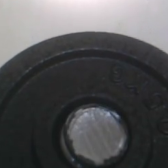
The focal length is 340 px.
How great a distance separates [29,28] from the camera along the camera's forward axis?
494 mm

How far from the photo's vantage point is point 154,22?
235 mm

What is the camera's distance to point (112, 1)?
284 mm

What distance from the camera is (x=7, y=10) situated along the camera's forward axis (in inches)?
24.01

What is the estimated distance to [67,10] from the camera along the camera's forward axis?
1.212 feet

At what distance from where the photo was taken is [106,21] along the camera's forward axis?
0.294m
